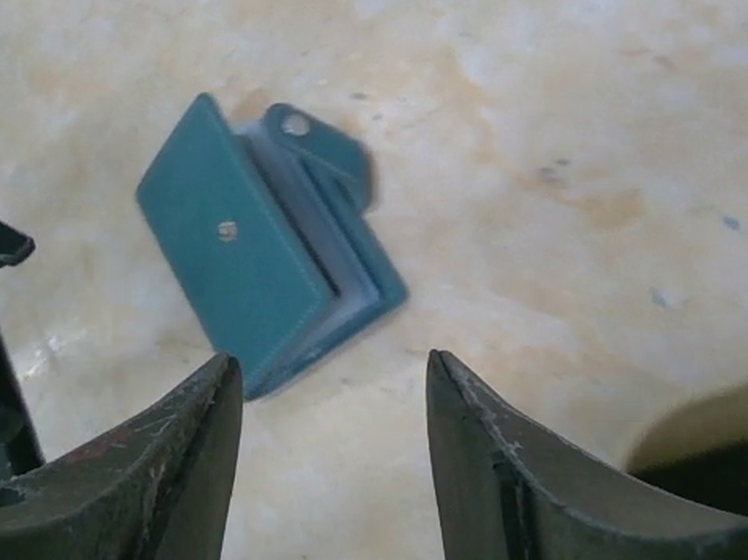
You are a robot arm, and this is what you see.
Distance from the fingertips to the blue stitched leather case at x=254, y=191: 11.9 cm.
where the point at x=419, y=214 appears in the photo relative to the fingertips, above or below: Above.
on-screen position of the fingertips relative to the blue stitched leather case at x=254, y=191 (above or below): Below.
